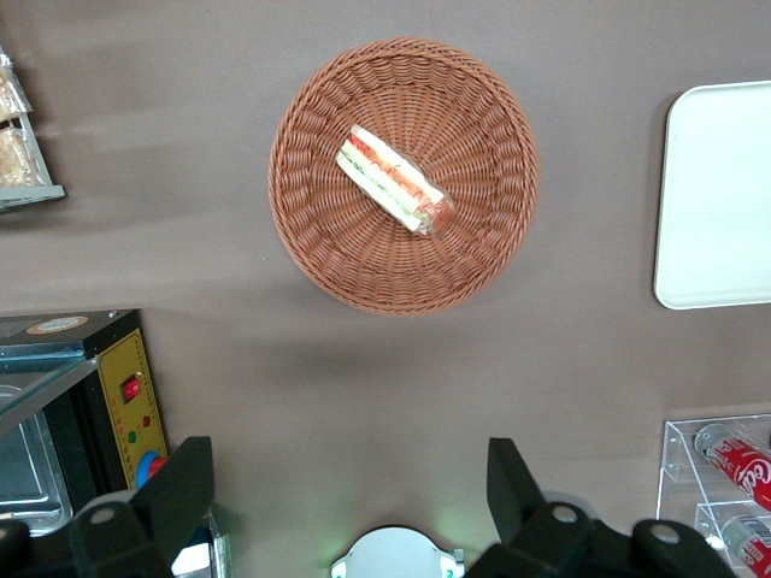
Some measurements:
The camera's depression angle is 75 deg.
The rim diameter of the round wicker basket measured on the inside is 27.3 cm.
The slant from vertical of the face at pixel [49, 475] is 79 deg.
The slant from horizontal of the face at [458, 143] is 0 deg.
